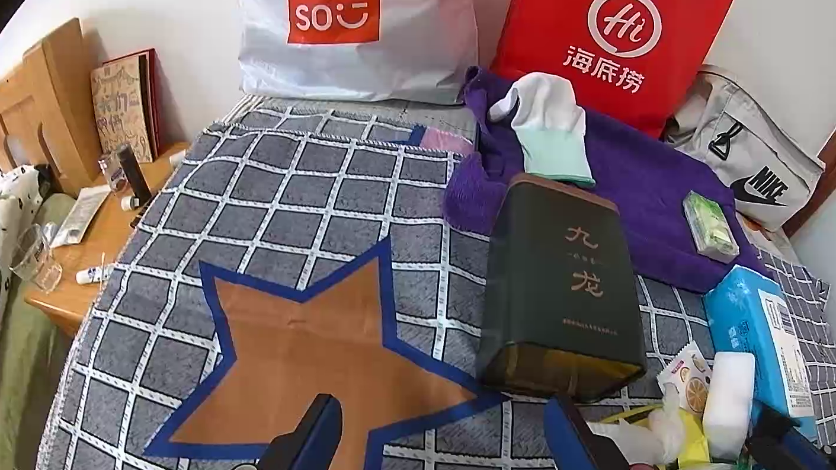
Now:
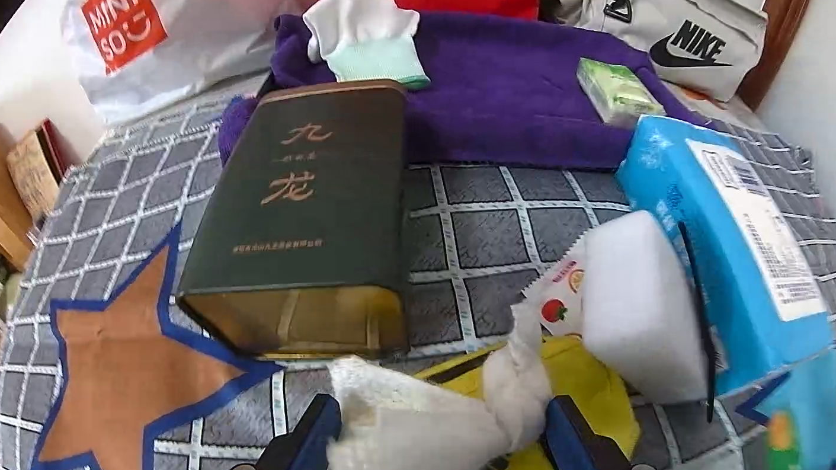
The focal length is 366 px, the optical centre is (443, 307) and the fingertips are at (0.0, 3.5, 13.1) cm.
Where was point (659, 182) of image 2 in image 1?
[736, 315]
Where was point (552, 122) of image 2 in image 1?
[684, 257]
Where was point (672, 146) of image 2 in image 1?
[750, 294]
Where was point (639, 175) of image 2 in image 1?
[722, 305]
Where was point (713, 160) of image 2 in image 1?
[770, 307]
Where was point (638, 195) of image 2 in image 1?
[717, 318]
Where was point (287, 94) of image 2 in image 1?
[545, 184]
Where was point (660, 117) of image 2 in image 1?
[745, 268]
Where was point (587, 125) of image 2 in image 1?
[701, 264]
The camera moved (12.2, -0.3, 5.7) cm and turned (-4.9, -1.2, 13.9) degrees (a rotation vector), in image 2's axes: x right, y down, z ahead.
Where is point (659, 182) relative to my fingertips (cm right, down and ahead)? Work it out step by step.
Match in image 1: (736, 315)
Lens distortion: too large to triangulate
Depth ≈ 16.9 cm
Right of the camera ≈ 12.0 cm
Down from the camera ≈ -6.9 cm
From the fingertips = (right, down, depth) - fingertips = (12.0, -6.9, 16.9) - (0.0, 3.5, 13.1) = (12.0, -10.4, 3.8) cm
Would the fingertips close on that exact spot? no
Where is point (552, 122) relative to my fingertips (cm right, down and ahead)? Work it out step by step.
Match in image 1: (684, 257)
Lens distortion: too large to triangulate
Depth ≈ 18.5 cm
Right of the camera ≈ 6.3 cm
Down from the camera ≈ -10.7 cm
From the fingertips = (right, down, depth) - fingertips = (6.3, -10.7, 18.5) - (0.0, 3.5, 13.1) = (6.3, -14.2, 5.4) cm
Would the fingertips close on that exact spot? no
